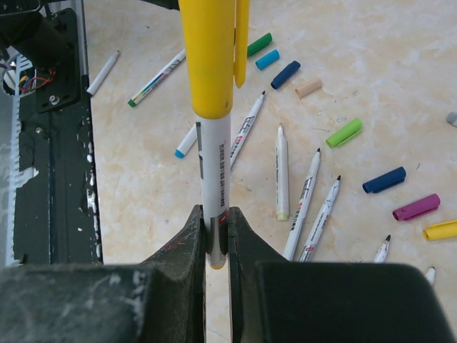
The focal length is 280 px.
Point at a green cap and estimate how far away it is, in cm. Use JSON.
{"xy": [353, 128], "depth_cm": 30.0}
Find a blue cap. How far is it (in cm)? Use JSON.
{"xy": [395, 176], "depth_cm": 27.5}
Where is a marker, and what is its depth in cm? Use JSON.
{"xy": [318, 226], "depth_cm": 27.7}
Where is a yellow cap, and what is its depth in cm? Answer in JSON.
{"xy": [441, 230], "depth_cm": 25.2}
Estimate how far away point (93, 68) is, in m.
0.431
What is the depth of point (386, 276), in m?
0.034
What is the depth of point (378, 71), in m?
0.325
